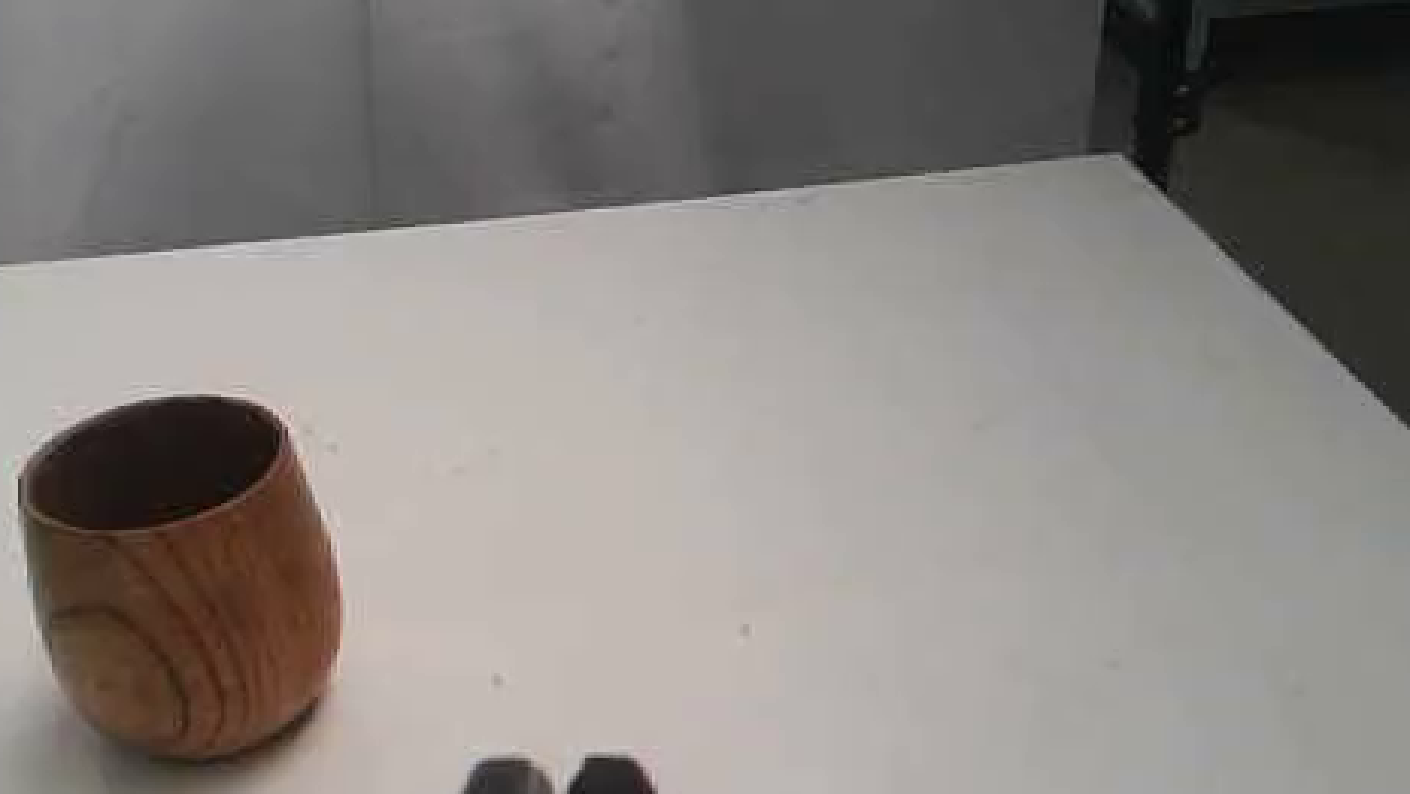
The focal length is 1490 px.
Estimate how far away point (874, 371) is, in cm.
54.1
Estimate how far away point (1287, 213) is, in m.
2.192
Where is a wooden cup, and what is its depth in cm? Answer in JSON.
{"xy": [177, 537], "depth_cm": 34.7}
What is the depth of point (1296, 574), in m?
0.426
